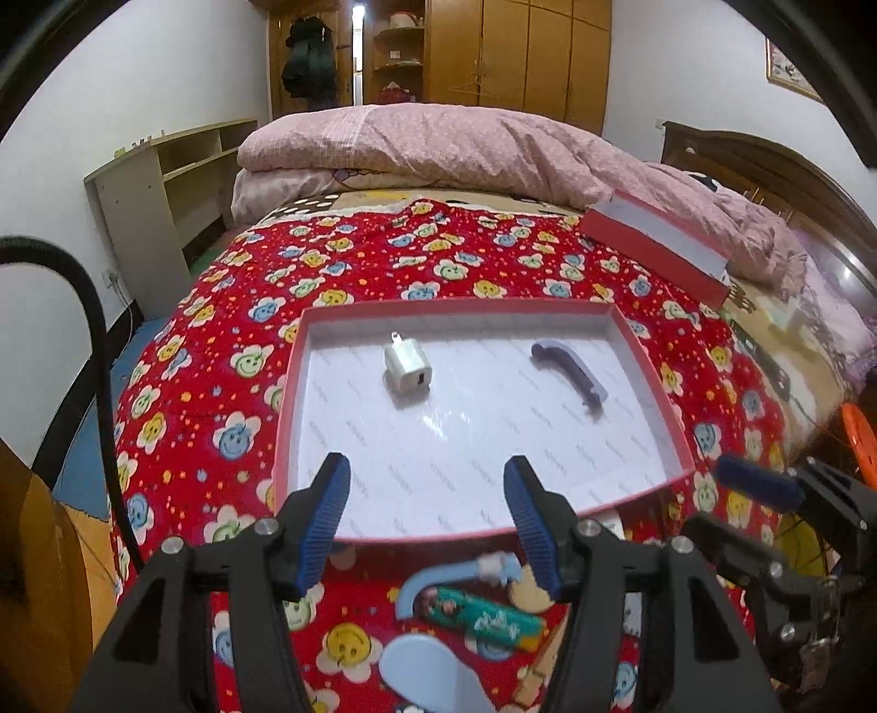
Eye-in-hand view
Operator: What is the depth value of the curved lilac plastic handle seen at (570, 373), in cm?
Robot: 26.2
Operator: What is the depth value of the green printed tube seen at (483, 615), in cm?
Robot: 15.1
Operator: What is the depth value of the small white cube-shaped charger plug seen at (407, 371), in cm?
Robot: 22.7
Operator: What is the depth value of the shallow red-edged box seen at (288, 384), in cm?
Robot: 21.0
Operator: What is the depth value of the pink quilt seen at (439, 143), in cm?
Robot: 64.7
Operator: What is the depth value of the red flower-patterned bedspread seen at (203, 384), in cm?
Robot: 24.1
